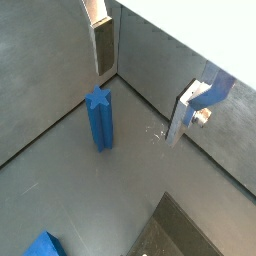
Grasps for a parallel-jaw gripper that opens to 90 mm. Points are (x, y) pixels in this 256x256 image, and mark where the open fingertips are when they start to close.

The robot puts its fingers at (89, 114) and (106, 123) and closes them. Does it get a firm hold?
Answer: No

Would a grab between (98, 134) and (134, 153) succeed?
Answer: No

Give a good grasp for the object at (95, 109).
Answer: [[82, 118], [118, 109]]

